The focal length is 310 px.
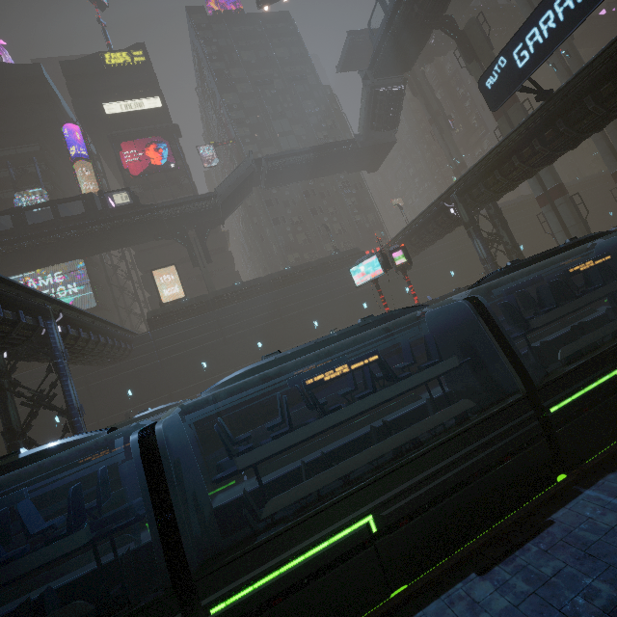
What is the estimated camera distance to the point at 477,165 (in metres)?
19.9

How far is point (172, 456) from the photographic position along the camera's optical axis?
6.03 metres

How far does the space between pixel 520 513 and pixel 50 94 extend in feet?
209

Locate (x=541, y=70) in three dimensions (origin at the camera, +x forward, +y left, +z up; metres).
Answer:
(69.44, -52.40, 53.49)

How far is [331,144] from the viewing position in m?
38.1

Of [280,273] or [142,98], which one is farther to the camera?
[142,98]

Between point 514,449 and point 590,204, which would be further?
point 590,204

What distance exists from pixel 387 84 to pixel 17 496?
142ft

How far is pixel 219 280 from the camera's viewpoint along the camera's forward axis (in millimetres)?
41688

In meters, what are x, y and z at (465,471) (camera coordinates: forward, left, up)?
(6.72, -3.41, -3.56)

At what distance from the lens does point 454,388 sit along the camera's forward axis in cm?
973

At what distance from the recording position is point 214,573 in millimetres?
5379

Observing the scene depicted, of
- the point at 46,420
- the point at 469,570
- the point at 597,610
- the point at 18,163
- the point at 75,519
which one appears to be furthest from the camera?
the point at 18,163

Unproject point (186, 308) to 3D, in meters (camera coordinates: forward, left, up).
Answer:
(30.30, 11.98, 0.05)

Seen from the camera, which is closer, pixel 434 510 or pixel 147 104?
pixel 434 510

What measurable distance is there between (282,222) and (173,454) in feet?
136

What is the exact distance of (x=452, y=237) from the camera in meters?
38.2

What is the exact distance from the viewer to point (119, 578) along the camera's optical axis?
7105 mm

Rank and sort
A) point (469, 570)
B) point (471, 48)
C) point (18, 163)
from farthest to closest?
point (18, 163) → point (471, 48) → point (469, 570)

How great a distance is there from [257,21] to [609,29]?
205 ft

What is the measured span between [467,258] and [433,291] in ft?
21.5

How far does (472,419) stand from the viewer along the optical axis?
7098 mm

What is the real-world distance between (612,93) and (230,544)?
22536 mm
